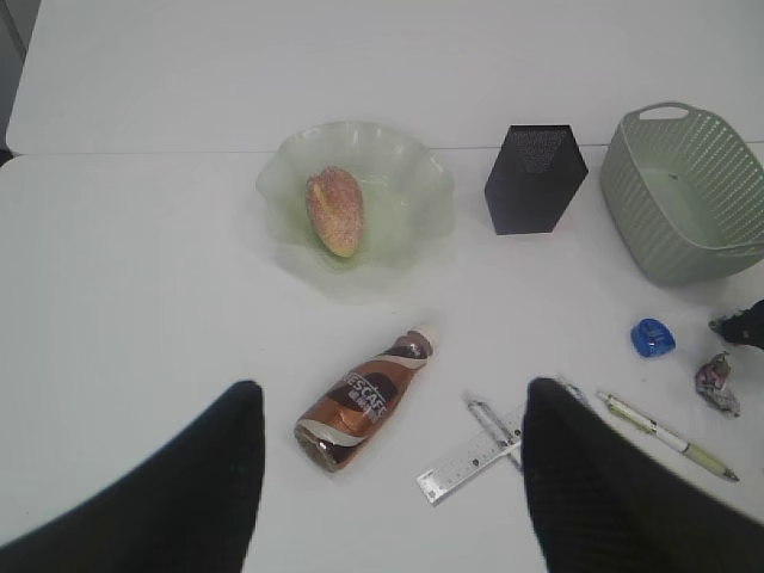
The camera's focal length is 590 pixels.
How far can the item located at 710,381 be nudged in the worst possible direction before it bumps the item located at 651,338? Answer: Approx. 33 millimeters
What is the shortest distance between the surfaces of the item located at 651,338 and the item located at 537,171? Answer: Approx. 141 millimeters
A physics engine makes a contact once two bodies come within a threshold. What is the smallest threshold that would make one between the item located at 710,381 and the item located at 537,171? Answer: Approx. 213 millimeters
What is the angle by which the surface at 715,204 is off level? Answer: Approx. 74°
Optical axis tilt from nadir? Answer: Approx. 31°
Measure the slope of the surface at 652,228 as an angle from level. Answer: Approx. 88°
